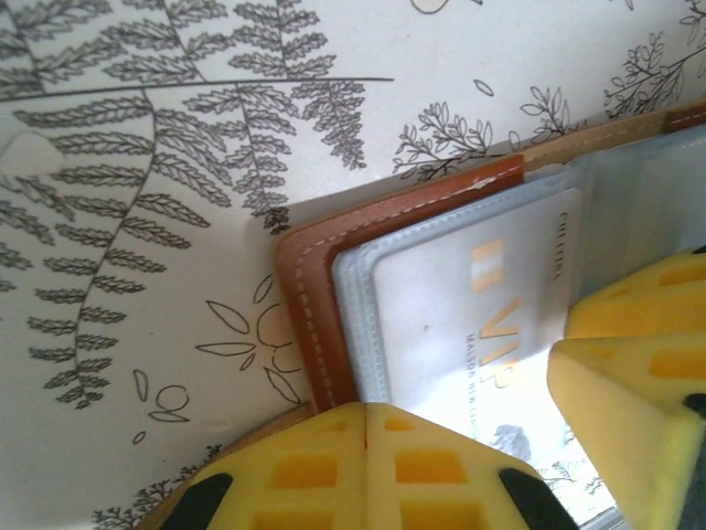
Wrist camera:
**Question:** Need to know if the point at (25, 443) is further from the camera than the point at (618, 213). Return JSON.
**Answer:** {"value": false}

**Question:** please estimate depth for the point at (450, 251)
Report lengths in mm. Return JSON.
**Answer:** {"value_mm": 87}

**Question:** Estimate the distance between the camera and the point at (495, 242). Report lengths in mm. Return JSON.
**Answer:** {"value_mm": 92}

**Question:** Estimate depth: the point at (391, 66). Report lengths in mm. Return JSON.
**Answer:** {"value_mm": 76}

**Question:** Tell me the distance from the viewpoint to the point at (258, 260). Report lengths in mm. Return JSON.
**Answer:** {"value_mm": 78}

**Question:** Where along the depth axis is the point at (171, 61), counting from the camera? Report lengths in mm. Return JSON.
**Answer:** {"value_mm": 61}

